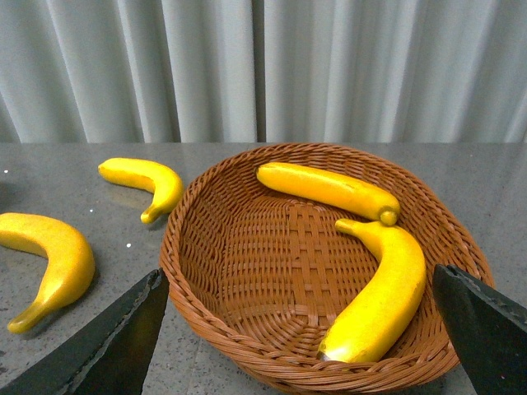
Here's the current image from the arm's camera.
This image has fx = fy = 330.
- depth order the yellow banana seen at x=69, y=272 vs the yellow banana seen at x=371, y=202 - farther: The yellow banana seen at x=371, y=202.
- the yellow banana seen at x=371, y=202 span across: 0.039 metres.
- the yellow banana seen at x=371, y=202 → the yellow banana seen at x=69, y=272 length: 0.302 metres.
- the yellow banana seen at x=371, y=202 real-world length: 0.174 metres.
